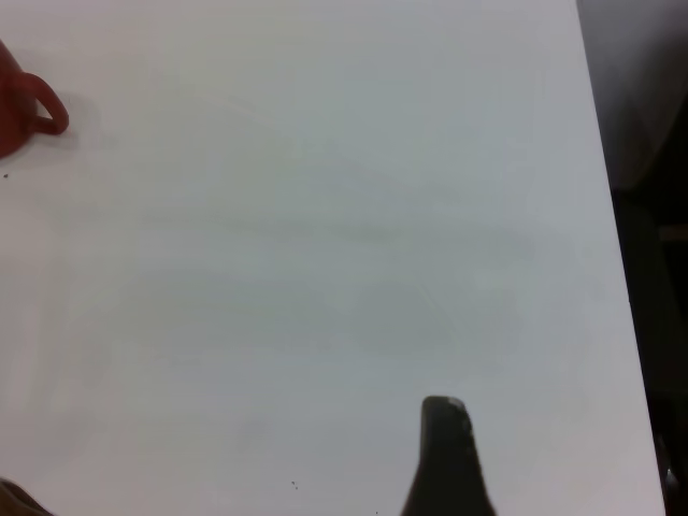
Relative to the camera, the surface at (549, 186) sits at a depth of 58.2cm.
Relative to the camera, the surface at (587, 389) sits at a depth of 49.2cm.
Relative to the camera, the surface at (285, 61) sits at a depth of 64.3cm.
